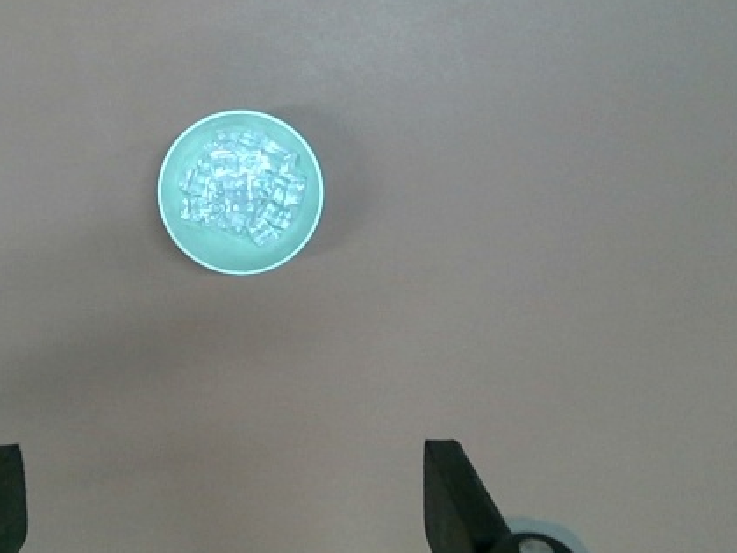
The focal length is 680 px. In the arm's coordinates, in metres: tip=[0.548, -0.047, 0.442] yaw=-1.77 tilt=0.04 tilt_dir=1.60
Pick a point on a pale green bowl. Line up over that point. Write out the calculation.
Pale green bowl: at (223, 253)
Spot straight below the gripper: (270, 216)
Offset right in the picture ~ -0.040 m
Offset up in the picture ~ -0.030 m
Picture right, in the arm's axes = (cos(yaw), sin(yaw)) = (cos(-1.77), sin(-1.77)) = (-0.198, -0.980)
Picture up, in the arm's axes = (-sin(yaw), cos(yaw)) = (0.980, -0.198)
Move = offset right * picture right + offset up * picture up = -0.040 * (-0.198, -0.980) + (-0.030) * (0.980, -0.198) = (-0.021, 0.045) m
Goal = tip + move = (0.548, -0.047) + (-0.021, 0.045) = (0.527, -0.002) m
Distance to move = sqrt((-0.021)**2 + 0.045**2) = 0.050 m
Lined up to begin with (within 0.02 m)? 0.050 >= 0.02, so no
